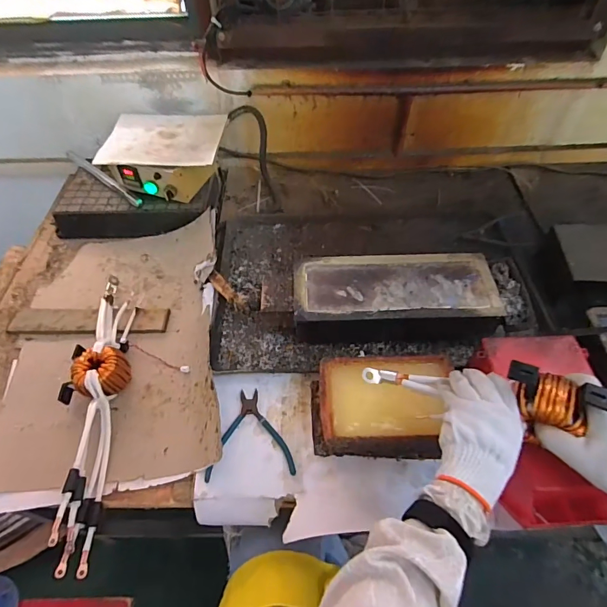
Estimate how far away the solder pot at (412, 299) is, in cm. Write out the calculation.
Edge pixels: (293, 300), (499, 294)
True size across the view ≈ 36.7 cm
Apparent size = √((499 - 293)² + (300 - 294)²) = 206 px
Focal length ≈ 400 px
Depth = focal length × true size / apparent size = 400 × 36.7 / 206 = 71.3 cm
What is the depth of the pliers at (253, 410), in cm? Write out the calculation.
Edge pixels: (257, 389), (205, 482)
True size across the view ≈ 16.3 cm
Apparent size = √((257 - 205)² + (482 - 389)²) = 107 px
Depth = focal length × true size / apparent size = 400 × 16.3 / 107 = 60.9 cm
